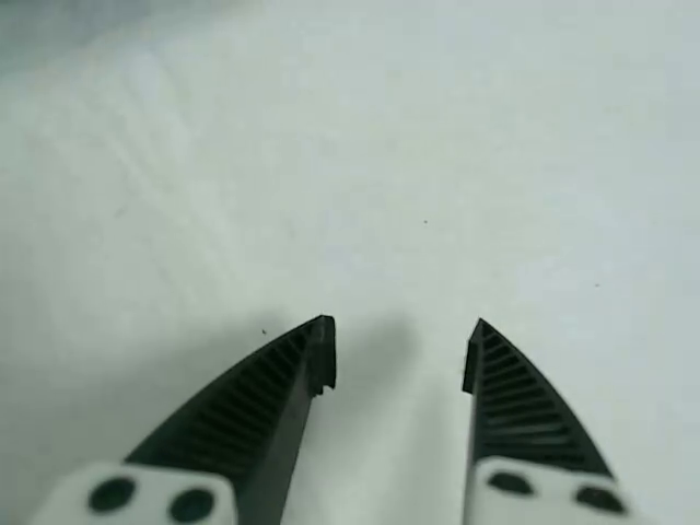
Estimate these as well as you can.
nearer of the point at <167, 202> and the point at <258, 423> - The point at <258, 423>
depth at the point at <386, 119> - 150 mm
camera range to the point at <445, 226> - 147 mm
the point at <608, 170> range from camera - 155 mm
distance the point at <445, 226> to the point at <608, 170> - 56 mm
